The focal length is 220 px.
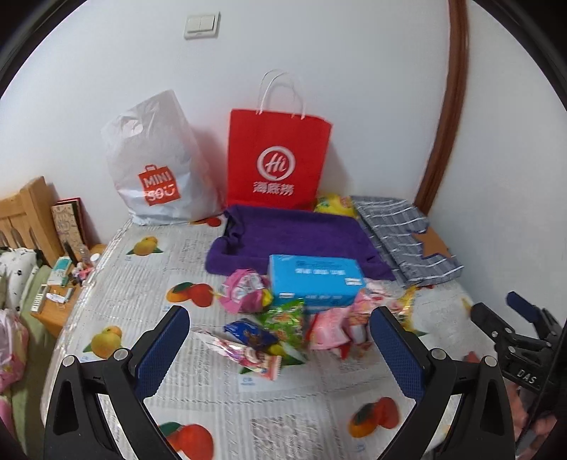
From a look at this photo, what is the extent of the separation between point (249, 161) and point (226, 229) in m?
0.17

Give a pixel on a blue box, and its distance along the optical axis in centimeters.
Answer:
(315, 283), 32.1 centimeters

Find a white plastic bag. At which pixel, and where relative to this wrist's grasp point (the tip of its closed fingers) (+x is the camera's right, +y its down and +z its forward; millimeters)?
(160, 166), offset (-254, -203, 261)

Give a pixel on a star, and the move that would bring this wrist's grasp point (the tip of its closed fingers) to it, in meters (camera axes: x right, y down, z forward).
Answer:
[436, 243], offset (0.458, -0.040, 0.387)

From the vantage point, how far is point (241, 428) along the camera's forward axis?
7.19 inches

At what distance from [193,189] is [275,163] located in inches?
7.83

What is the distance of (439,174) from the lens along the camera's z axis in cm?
59.7

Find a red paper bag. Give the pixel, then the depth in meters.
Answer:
(278, 159), 0.476 meters

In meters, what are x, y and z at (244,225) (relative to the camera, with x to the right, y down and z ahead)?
(-0.085, -0.048, 0.520)

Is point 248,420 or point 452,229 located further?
point 452,229

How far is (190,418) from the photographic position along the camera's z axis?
18.0 cm

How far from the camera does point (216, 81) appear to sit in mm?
416

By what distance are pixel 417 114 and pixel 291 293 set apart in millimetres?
692

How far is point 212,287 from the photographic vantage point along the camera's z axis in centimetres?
35.9

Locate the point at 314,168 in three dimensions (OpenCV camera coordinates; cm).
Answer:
(8.2, -18.6, 49.3)

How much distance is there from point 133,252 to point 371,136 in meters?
0.71

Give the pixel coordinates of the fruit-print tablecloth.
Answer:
(149, 290)

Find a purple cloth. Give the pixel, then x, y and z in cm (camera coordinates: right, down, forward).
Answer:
(298, 237), at (4.4, -1.9, 51.2)

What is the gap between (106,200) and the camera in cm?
55.3

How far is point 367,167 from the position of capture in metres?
0.63

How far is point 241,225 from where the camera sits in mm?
499

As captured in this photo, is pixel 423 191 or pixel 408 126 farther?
pixel 423 191

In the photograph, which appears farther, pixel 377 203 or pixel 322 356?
pixel 377 203
